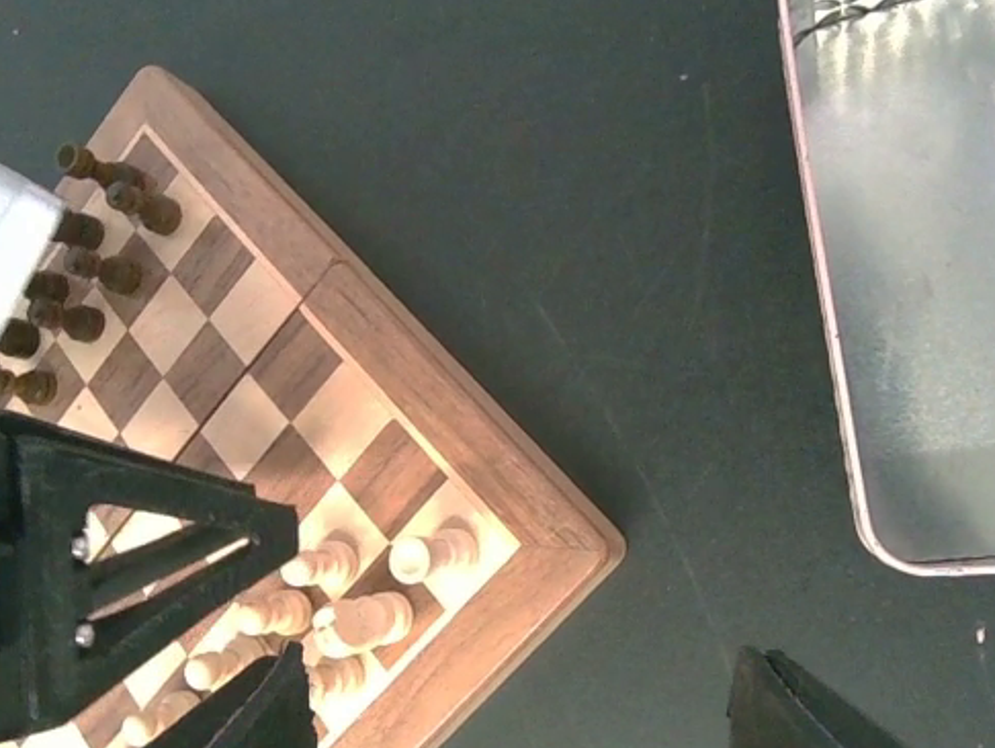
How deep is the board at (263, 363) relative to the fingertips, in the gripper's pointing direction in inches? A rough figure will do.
~8 in
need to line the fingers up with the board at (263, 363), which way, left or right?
left
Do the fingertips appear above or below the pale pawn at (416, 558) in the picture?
below
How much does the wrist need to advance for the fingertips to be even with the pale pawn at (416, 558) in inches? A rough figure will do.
~5 in
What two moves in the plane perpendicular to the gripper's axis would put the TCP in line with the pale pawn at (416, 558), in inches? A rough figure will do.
left 1 in, then down 3 in
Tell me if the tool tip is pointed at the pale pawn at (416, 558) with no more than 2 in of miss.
no
